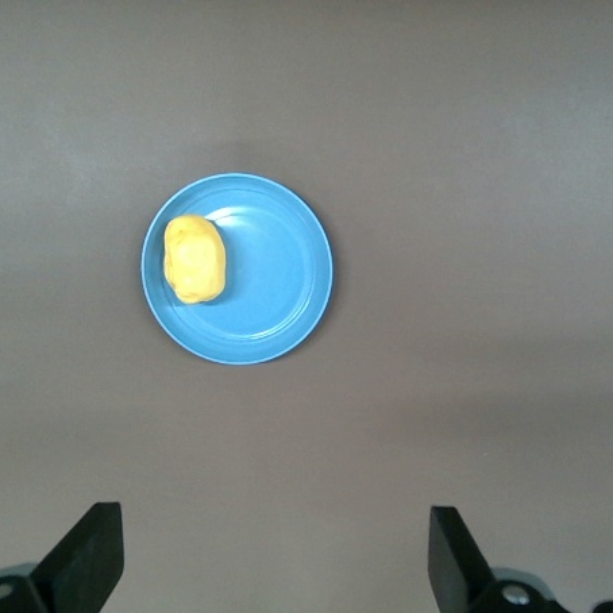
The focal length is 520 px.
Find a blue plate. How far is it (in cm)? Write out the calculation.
Pixel: (274, 297)
Edges: (237, 173), (237, 363)
Size in the image = 363 - 173 = 190 px
Actual size ≈ 19.8 cm
Depth = focal length · actual size / size in the image = 520 · 19.8 / 190 = 54.2 cm
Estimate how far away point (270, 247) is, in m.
0.555
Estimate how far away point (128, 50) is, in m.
0.526
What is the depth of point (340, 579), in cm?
62.8
